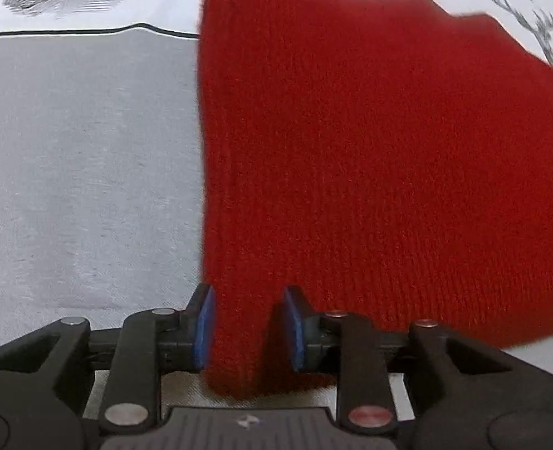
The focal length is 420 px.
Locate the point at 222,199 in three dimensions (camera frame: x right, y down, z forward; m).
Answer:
(-0.027, -0.013, 0.209)

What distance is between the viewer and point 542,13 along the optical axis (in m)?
0.502

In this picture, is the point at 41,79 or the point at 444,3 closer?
the point at 41,79

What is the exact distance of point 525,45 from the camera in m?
0.432

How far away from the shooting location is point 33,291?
19.4 cm

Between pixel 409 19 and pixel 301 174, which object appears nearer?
pixel 301 174

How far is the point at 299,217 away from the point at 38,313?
0.147 meters

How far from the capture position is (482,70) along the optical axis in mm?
303

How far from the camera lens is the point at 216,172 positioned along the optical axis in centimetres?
21.7

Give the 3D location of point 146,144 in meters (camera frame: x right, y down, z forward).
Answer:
(-0.080, -0.049, 0.244)

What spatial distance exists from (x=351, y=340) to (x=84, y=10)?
31.4 centimetres

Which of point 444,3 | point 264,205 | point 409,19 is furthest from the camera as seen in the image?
point 444,3

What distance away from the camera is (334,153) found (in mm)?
230

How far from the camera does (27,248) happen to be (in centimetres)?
20.1

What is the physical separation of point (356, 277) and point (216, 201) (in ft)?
0.261

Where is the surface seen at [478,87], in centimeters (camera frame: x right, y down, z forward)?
(16.2, -10.6, 28.9)

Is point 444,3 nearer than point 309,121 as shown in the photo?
No

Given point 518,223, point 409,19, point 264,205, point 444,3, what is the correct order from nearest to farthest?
point 264,205, point 518,223, point 409,19, point 444,3

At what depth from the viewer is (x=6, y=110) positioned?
22.7 centimetres

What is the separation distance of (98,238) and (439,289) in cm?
18.7

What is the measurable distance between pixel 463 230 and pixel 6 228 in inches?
10.50

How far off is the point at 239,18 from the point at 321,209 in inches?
5.72

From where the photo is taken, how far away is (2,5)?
256 mm
